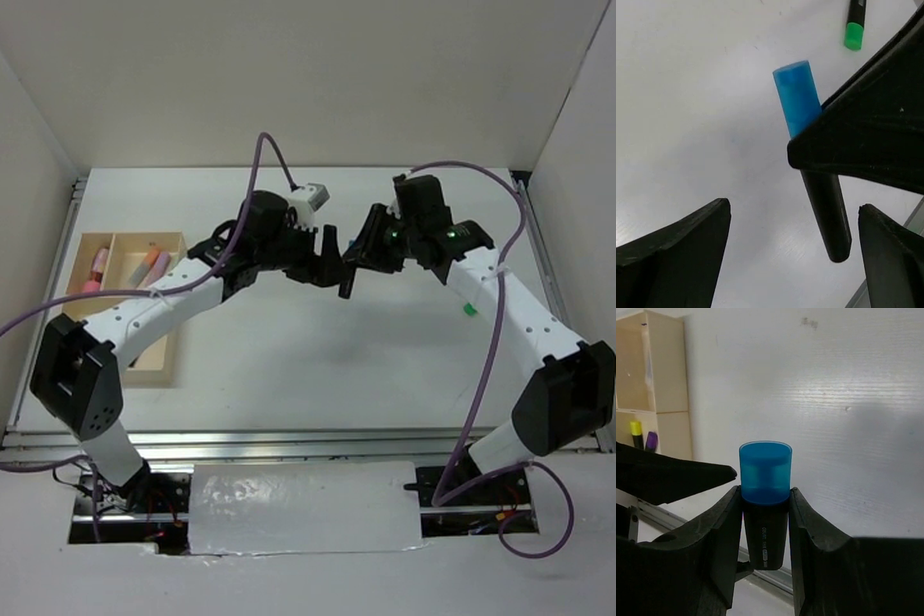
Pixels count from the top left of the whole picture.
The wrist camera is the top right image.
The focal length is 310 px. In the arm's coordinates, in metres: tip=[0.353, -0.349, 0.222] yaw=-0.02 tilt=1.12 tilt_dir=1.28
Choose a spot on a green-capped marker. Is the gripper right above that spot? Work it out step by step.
Green-capped marker: pixel (855, 18)
Going straight down, the gripper lands at: (706, 216)
Offset right in the image ≈ 0.184 m
Offset up in the image ≈ 0.285 m
Image right, in the arm's axes = (cos(yaw), sin(yaw)) = (cos(-0.02), sin(-0.02)) = (1.000, -0.020)
Image up, in the arm's axes = (-sin(yaw), cos(yaw)) = (0.020, 1.000)
Move = offset right × image right + offset up × image up = 0.184 × (1.000, -0.020) + 0.285 × (0.020, 1.000) = (0.190, 0.281) m
Target = tip + move = (0.353, -0.349) + (0.190, 0.281) = (0.543, -0.068) m
Length of the move = √(0.190² + 0.281²) = 0.339 m
Lined up (within 0.02 m)? 0.339 ≥ 0.02, so no
